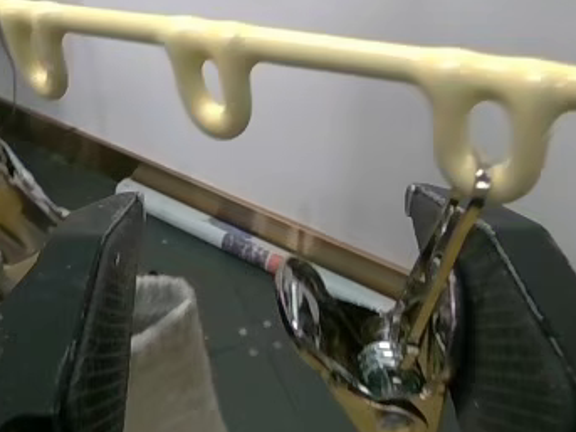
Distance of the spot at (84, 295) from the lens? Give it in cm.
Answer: The camera is 7 cm from the spot at (84, 295).
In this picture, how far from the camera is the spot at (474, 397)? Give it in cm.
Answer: Somewhere near 8 cm.
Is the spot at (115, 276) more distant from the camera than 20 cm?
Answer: no
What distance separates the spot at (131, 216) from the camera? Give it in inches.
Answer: The spot at (131, 216) sits about 4 in away.
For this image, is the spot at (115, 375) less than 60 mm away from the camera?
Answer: no
